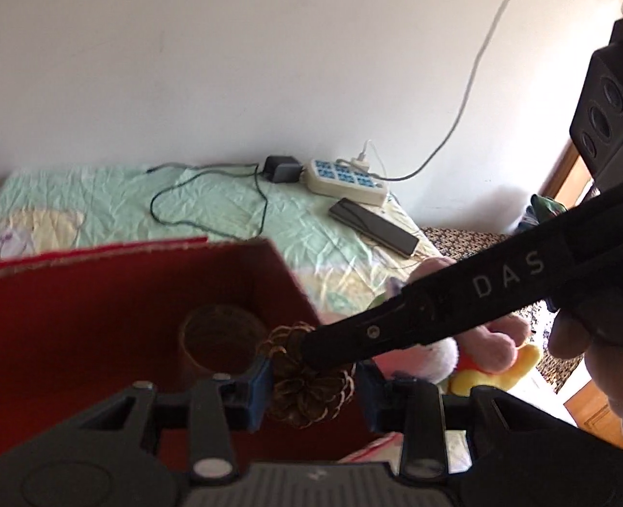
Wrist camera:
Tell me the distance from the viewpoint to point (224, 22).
500 millimetres
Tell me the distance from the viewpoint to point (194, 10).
466 millimetres
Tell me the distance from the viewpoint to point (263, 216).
564 millimetres
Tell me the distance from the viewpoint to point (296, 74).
621 millimetres
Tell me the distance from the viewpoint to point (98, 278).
241 millimetres
